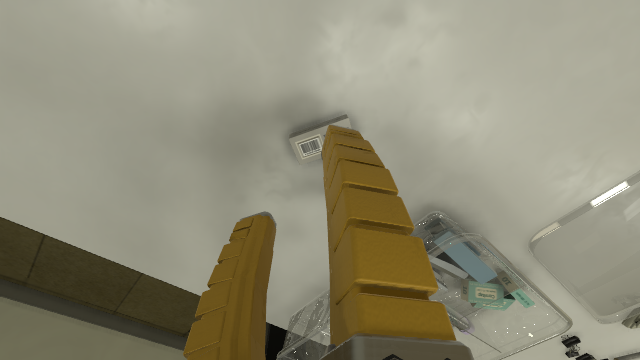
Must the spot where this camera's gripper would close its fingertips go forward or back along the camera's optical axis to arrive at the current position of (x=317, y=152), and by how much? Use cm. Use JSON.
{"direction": "forward", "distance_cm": 6.3}

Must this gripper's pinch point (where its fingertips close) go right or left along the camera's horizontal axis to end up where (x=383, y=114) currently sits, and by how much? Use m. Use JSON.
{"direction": "right", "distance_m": 0.056}

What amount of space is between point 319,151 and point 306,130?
0.021 m

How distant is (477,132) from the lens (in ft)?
0.700

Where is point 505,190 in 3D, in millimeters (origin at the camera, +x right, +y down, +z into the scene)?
(202, 11, 248)

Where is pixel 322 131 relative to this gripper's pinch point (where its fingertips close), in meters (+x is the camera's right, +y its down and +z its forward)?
(0.002, -0.059, 0.053)

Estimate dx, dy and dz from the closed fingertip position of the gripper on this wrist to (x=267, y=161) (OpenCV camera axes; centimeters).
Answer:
(-5.1, -3.6, 7.9)

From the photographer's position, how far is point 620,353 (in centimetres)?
46.3

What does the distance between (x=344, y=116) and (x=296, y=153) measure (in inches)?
2.07

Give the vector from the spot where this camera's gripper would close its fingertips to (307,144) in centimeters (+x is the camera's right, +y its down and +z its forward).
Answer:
(-1.1, -4.9, 5.9)

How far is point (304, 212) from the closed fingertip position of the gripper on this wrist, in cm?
11.5

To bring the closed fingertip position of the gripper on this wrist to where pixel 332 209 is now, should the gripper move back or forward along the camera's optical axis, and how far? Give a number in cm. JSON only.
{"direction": "back", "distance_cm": 7.1}

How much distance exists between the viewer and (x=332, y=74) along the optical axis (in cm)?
18.4

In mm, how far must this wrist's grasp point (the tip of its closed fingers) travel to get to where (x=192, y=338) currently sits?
84

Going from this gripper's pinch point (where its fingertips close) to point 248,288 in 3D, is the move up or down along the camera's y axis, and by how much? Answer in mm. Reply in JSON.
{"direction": "down", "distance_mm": 28}

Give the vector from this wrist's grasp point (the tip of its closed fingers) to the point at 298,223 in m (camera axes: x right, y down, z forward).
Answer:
(-0.025, 0.032, 0.119)

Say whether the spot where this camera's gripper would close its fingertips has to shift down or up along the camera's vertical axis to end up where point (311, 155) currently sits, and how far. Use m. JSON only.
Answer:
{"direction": "up", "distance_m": 0.040}

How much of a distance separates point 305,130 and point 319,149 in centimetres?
2.1

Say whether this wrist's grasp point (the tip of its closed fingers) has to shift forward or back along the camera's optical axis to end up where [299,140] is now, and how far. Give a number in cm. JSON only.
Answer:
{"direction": "forward", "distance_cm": 5.6}

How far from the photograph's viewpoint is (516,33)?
174 mm
